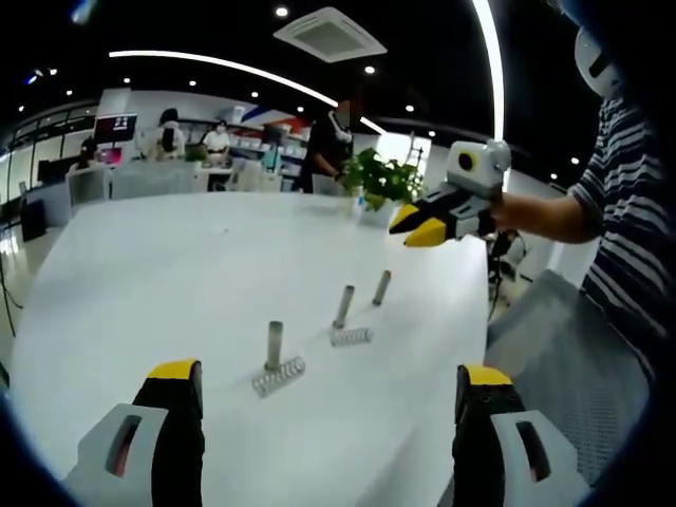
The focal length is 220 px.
point (451, 134) compared to point (419, 229), nearer - point (419, 229)
distance camera to point (163, 135) - 138 centimetres
foreground pick, point (192, 322) vs point (413, 126) - point (192, 322)
